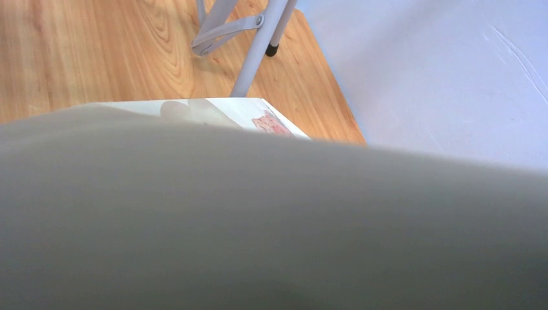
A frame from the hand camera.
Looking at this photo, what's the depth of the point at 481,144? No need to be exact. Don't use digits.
Thirty-eight centimetres.
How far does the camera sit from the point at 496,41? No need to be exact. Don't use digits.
Thirty-six centimetres.
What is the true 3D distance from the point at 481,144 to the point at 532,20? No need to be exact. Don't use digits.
Sixteen centimetres.
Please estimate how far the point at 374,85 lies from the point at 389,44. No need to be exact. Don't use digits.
Seven centimetres.
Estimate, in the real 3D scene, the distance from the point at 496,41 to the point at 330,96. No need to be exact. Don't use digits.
Twenty-four centimetres.
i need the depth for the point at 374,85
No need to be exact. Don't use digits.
Forty-nine centimetres.
